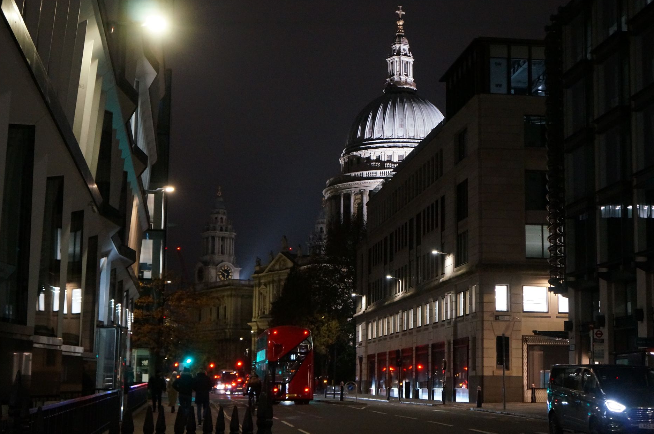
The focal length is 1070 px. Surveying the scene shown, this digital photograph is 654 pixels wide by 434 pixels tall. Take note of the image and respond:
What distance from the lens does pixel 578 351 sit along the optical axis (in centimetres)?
4853

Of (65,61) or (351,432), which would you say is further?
(351,432)

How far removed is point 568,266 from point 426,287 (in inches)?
1000

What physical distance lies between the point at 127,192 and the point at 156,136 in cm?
2550

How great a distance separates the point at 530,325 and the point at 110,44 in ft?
124

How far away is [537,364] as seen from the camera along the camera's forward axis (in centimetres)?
5972

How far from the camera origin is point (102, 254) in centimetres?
3782

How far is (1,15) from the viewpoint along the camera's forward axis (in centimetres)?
1383

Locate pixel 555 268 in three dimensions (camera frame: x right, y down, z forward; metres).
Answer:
(10.82, 2.43, 50.56)

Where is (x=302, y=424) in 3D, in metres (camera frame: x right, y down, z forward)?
(-0.77, 6.45, 33.23)

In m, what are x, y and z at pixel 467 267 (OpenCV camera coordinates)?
(8.25, 2.98, 62.87)

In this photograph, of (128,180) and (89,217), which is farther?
(128,180)

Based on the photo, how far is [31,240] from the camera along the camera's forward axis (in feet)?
67.3

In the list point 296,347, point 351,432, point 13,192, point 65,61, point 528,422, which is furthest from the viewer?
point 296,347

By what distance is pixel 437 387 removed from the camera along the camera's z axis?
227ft

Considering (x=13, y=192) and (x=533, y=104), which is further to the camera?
(x=533, y=104)

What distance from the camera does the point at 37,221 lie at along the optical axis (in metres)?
21.1

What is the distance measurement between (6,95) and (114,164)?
64.2ft

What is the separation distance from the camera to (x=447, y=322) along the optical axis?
67879 millimetres

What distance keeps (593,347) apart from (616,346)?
673cm

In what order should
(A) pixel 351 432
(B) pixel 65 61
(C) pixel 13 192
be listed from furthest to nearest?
(A) pixel 351 432 → (B) pixel 65 61 → (C) pixel 13 192

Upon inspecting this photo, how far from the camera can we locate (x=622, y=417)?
2338 centimetres

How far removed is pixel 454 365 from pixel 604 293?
22.4m
